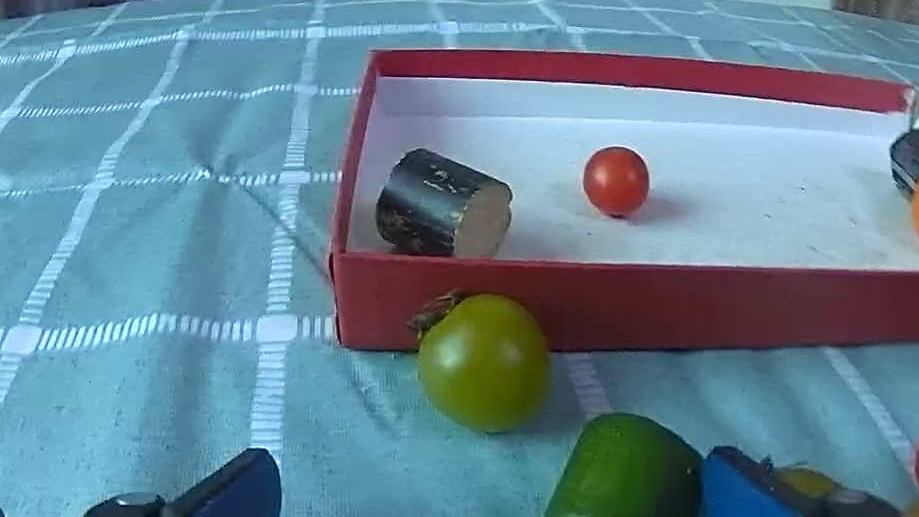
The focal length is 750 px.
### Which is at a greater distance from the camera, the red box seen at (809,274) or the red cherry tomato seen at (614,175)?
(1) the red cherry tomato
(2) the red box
1

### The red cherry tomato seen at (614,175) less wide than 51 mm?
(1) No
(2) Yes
2

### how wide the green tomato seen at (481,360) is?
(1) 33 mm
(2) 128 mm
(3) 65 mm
1

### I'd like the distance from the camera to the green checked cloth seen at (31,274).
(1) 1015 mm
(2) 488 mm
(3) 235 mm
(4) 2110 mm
3

